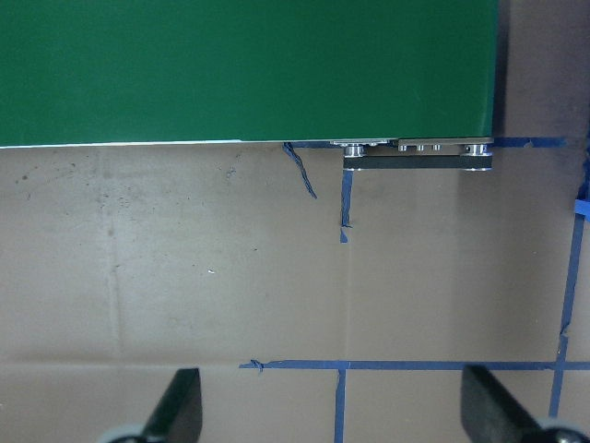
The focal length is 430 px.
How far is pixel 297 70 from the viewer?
34.6cm

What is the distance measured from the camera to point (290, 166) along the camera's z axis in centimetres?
43.1

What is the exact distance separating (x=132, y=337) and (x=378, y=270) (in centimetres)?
27.6

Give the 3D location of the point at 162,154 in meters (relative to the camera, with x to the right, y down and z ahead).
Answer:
(-0.135, -0.067, 0.431)

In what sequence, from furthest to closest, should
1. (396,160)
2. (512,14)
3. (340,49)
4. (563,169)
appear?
(563,169) → (512,14) → (396,160) → (340,49)

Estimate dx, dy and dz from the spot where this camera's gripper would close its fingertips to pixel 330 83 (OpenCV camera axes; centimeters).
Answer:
(1.5, -16.9, 18.7)

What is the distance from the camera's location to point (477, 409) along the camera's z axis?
0.431 ft

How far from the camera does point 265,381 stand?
1.559ft

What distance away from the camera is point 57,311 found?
1.519 ft

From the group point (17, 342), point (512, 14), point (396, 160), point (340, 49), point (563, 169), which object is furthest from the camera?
point (17, 342)

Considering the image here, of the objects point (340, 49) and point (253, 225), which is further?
point (253, 225)

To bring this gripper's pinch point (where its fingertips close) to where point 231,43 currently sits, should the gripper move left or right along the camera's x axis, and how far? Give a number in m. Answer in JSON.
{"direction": "left", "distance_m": 0.064}

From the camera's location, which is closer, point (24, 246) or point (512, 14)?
point (512, 14)

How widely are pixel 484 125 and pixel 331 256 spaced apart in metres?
0.19

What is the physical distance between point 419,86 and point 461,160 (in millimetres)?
70

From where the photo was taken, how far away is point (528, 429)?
10.9 cm

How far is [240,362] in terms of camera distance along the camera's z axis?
1.547 ft

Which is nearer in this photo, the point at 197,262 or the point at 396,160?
the point at 396,160

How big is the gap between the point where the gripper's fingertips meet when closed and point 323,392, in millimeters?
343

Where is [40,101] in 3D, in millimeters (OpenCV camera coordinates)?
(-212, -100, 353)

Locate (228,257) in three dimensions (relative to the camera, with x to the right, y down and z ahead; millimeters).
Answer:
(-72, 37, 450)

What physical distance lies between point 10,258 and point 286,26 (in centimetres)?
37.1

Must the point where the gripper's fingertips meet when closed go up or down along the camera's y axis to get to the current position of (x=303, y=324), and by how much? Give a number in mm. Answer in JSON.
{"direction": "down", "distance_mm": 53}

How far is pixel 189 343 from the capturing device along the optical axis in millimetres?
468

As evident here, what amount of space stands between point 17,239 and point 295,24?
0.36m

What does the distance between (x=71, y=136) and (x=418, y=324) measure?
1.247ft

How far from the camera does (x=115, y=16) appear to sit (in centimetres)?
34.1
